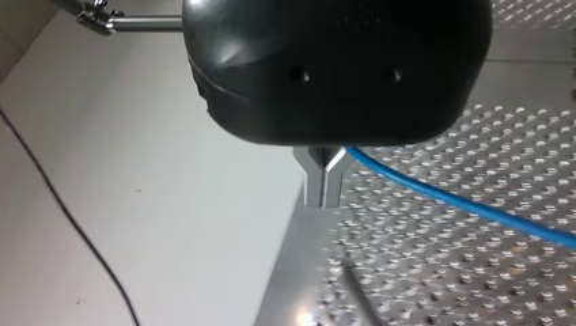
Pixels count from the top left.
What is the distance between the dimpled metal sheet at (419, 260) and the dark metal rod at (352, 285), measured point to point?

2.5 inches

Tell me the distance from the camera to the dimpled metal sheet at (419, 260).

14.8 inches

